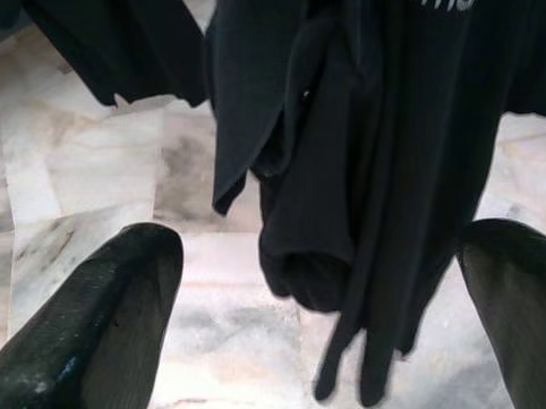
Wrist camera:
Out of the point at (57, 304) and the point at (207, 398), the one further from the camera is the point at (207, 398).
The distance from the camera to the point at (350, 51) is 20 cm.
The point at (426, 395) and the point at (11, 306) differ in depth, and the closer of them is the point at (426, 395).
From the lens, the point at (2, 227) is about 111 cm away.
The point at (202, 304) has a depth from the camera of 88 cm.
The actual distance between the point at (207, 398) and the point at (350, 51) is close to 72 cm.
